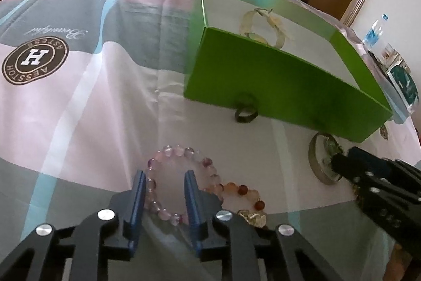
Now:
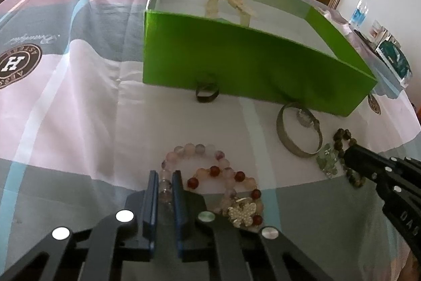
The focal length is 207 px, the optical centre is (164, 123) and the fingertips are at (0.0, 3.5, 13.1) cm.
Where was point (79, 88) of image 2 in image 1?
[115, 96]
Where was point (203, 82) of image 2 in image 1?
[243, 102]
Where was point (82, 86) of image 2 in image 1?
[118, 95]
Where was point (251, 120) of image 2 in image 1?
[282, 144]
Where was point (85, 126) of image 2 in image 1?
[124, 142]
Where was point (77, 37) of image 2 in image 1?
[111, 39]
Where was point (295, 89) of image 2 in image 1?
[321, 115]
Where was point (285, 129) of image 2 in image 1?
[316, 158]
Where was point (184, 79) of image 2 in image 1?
[226, 98]
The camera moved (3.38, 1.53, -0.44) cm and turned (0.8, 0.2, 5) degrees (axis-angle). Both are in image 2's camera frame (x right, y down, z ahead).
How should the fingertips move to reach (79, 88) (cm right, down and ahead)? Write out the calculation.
In image 1: (115, 96)
Lens distortion: too large to triangulate
Depth ≈ 15.3 cm
Right of the camera ≈ -6.7 cm
Down from the camera ≈ -2.8 cm
From the fingertips = (right, down, depth) - fingertips = (-6.7, -2.8, 15.3) - (0.0, 3.5, 13.1) = (-6.7, -6.3, 2.2) cm
If I closed now, would that point be between the fingertips? no
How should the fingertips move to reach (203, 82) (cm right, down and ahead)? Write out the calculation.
In image 1: (243, 102)
Lens distortion: too large to triangulate
Depth ≈ 18.1 cm
Right of the camera = (x - centre x) · depth / focal length = (203 - 164) · 18.1 / 207 = 3.4 cm
Down from the camera = (y - centre y) · depth / focal length = (82 - 123) · 18.1 / 207 = -3.6 cm
From the fingertips = (right, down, depth) - fingertips = (3.4, -3.6, 18.1) - (0.0, 3.5, 13.1) = (3.4, -7.1, 5.0) cm
If I closed now, would that point be between the fingertips? no
